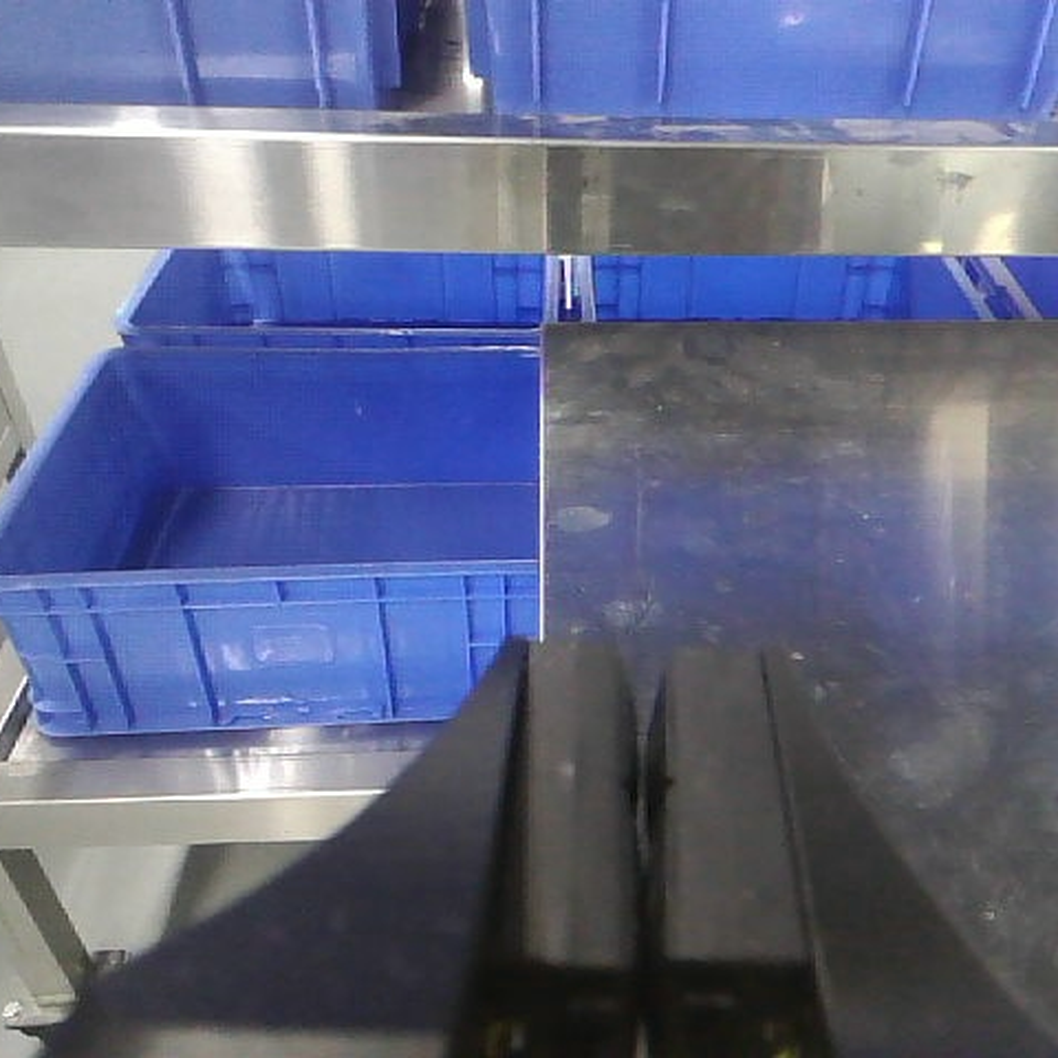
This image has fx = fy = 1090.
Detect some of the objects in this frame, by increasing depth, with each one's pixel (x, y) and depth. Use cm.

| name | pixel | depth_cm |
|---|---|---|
| blue plastic crate | [624, 287] | 114.8 |
| blue plastic crate | [188, 296] | 119.0 |

